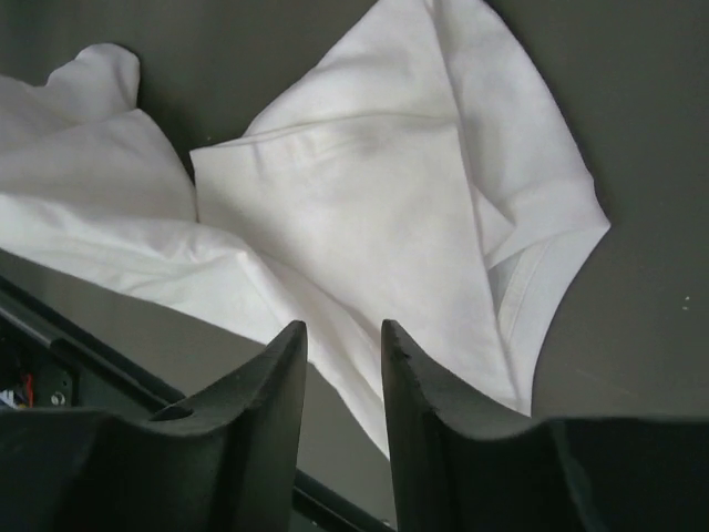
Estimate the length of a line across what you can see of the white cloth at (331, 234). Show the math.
Real size ~ 30.2 cm
Edge pixels: (77, 275), (593, 192)
Apparent size = sqrt((593 - 77)**2 + (275 - 192)**2) = 523 px
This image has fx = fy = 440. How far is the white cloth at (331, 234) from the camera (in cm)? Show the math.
Distance = focal length * real size / apparent size = 440 * 30.2 / 523 = 25.4 cm
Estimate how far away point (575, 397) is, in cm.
24.9
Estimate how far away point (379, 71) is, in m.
0.236
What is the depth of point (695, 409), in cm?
22.6
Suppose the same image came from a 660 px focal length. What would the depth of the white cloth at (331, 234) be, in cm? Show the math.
Distance = focal length * real size / apparent size = 660 * 30.2 / 523 = 38.1 cm
